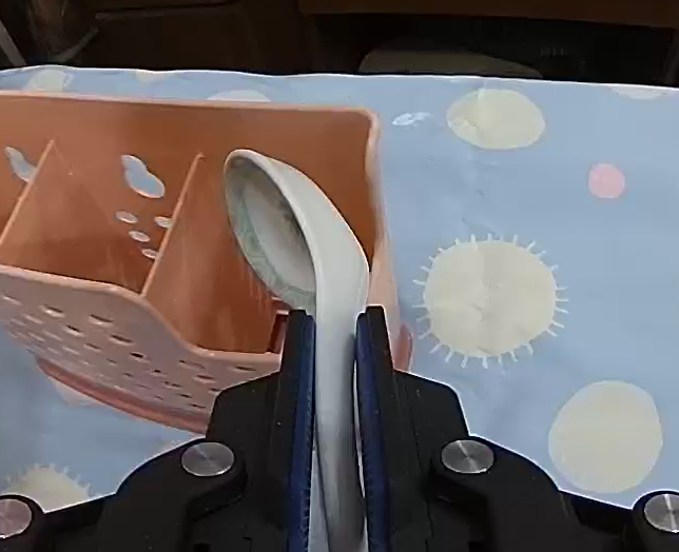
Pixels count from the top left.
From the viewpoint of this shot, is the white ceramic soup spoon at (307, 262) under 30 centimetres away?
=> Yes.
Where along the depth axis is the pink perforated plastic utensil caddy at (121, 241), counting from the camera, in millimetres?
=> 268
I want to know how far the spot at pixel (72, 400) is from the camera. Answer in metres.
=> 0.305
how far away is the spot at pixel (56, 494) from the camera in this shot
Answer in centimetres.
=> 28.2
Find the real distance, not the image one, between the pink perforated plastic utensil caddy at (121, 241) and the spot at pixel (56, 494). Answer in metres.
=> 0.130
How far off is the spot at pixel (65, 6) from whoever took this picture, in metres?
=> 0.706
